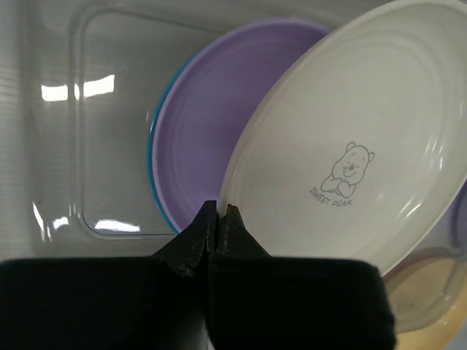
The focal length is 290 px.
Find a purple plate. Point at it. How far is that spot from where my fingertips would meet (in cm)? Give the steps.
Where the fingertips would meet: pixel (221, 209), depth ≈ 14.9 cm
Purple plate: pixel (209, 103), depth ≈ 24.2 cm
Ahead = object depth - fingertip depth = 24.2 - 14.9 = 9.3 cm
Right of the fingertips ≈ -1.4 cm
Down from the fingertips ≈ -7.9 cm
Total distance = sqrt(ahead^2 + right^2 + down^2) = sqrt(9.3^2 + (-1.4)^2 + (-7.9)^2) = 12.3 cm
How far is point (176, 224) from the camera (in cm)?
23.3
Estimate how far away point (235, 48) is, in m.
0.224
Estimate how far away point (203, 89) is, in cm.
23.6
